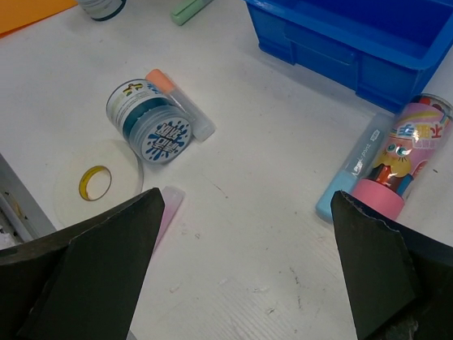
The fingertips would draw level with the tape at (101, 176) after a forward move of 13.5 cm.
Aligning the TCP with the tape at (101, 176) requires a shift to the left.
